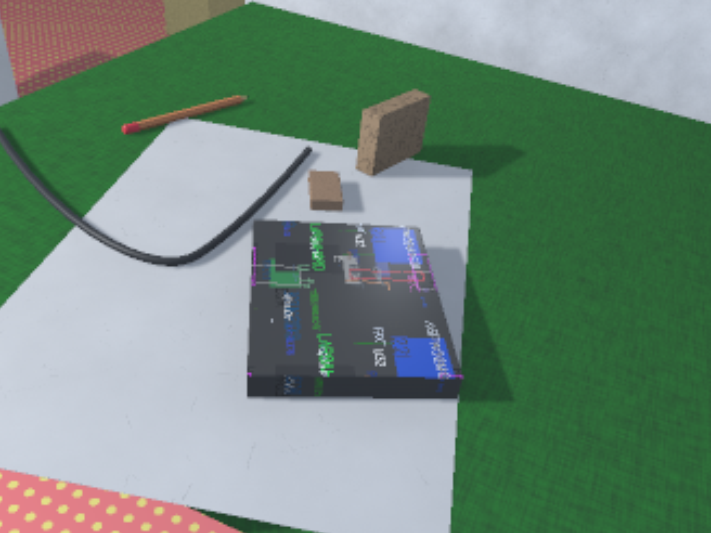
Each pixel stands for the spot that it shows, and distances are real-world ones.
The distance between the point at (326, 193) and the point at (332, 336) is 192 mm.
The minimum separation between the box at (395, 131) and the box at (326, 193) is 32 mm.
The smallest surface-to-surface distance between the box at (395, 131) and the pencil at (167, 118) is 168 mm.
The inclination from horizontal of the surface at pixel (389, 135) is 89 deg.
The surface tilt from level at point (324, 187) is 1 deg.
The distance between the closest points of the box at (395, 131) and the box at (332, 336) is 112 mm.
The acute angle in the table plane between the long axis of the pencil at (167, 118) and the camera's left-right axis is 46 deg.
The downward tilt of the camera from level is 36 deg.
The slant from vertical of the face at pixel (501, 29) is 0 deg.
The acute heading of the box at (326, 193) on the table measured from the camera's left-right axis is 85 deg.
